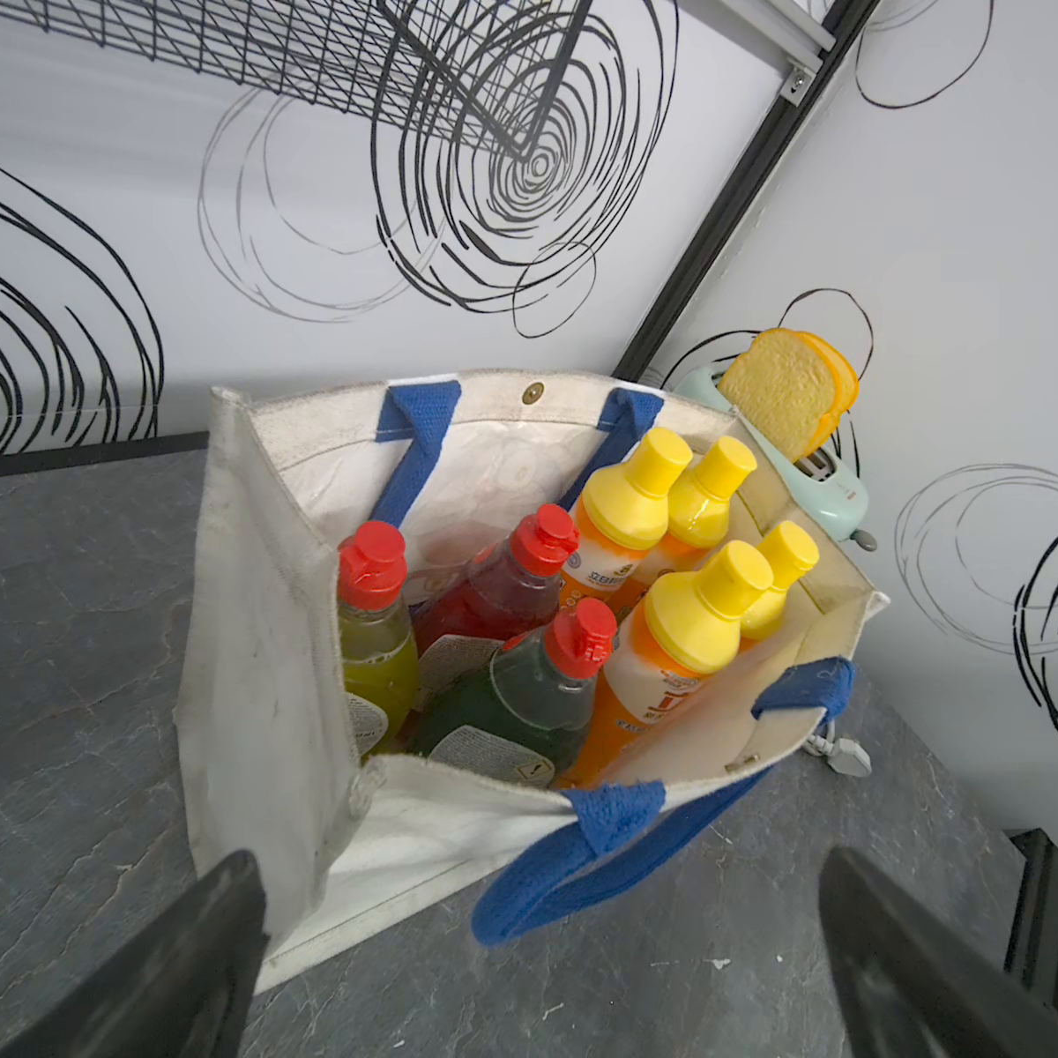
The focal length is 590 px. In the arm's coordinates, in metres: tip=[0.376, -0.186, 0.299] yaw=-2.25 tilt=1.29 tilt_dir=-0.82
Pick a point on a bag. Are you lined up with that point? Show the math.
Bag: at (331, 835)
Going straight down, the gripper lands: below the image
Gap right in the image: about -0.025 m
Gap up in the image: about 0.025 m
Image right, in the arm's axes = (cos(yaw), sin(yaw)) = (cos(-2.25), sin(-2.25)) = (-0.628, -0.778)
Image up, in the arm's axes = (-sin(yaw), cos(yaw)) = (0.778, -0.628)
Move = gap right * image right + gap up * image up = -0.025 * (-0.628, -0.778) + 0.025 * (0.778, -0.628) = (0.035, 0.004) m
New position = tip + move = (0.376, -0.186) + (0.035, 0.004) = (0.411, -0.182) m
Distance to move = sqrt(0.035^2 + 0.004^2) = 0.035 m
Lined up (within 0.02 m)? 0.035 >= 0.02, so no
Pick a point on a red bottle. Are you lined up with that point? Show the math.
Red bottle: at (502, 597)
Going straight down, the gripper lands: below the image
Gap right in the image: about 0.041 m
Gap up in the image: about 0.167 m
Image right, in the arm's axes = (cos(yaw), sin(yaw)) = (cos(-2.25), sin(-2.25)) = (-0.628, -0.778)
Image up, in the arm's axes = (-sin(yaw), cos(yaw)) = (0.778, -0.628)
Move = gap right * image right + gap up * image up = 0.041 * (-0.628, -0.778) + 0.167 * (0.778, -0.628) = (0.104, -0.137) m
New position = tip + move = (0.376, -0.186) + (0.104, -0.137) = (0.480, -0.323) m
Distance to move = sqrt(0.104^2 + (-0.137)^2) = 0.172 m
Lined up (within 0.02 m)? 0.172 >= 0.02, so no
